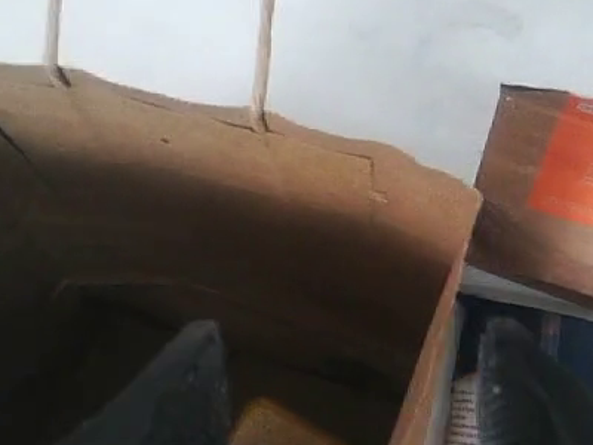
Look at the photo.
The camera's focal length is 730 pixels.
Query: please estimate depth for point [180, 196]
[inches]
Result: 11.8 inches
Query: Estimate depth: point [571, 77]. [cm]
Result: 54.3 centimetres
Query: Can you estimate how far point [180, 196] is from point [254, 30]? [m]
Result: 0.320 metres
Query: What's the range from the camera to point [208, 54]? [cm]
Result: 57.5 centimetres
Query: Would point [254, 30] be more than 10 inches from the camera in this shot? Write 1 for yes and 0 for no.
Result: 1
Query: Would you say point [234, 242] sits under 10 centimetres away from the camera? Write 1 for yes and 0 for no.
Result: 0
